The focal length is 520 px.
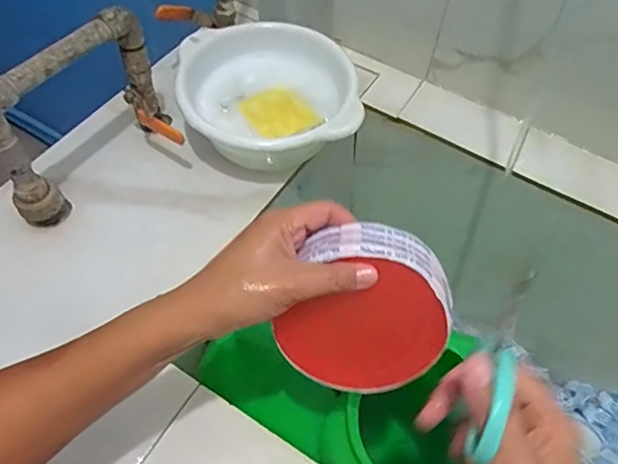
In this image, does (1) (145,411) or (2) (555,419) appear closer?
(2) (555,419)

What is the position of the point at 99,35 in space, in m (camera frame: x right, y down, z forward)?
(-0.203, -0.190, 0.505)

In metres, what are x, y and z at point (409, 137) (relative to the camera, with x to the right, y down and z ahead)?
(0.137, -0.129, 0.715)

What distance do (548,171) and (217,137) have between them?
0.41 m

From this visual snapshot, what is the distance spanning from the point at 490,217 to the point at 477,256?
0.238 feet

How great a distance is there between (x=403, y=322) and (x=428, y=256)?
0.05 metres

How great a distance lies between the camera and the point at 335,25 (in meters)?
0.72

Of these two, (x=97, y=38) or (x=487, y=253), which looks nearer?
(x=97, y=38)

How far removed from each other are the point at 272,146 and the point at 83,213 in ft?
0.74

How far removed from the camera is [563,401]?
0.84 metres

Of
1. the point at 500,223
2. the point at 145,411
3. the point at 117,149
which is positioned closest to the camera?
the point at 145,411

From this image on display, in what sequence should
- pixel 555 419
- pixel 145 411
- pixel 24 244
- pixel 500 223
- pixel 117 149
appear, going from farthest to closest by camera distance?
pixel 500 223 > pixel 117 149 > pixel 24 244 > pixel 145 411 > pixel 555 419

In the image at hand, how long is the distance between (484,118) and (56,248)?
54.1 cm

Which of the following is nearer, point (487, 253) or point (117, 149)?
point (117, 149)

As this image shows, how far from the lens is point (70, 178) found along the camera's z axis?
1.968 ft

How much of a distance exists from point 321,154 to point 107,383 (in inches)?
19.89

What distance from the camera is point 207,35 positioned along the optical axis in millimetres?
625

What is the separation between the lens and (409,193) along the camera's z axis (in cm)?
75.1

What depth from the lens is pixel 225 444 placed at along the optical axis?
17.92 inches

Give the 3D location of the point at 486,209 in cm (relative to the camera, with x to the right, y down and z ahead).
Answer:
(23.9, -3.0, 70.3)

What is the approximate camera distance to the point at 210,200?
1.959 feet

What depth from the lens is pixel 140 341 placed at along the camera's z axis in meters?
0.31

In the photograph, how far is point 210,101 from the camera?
2.047 ft
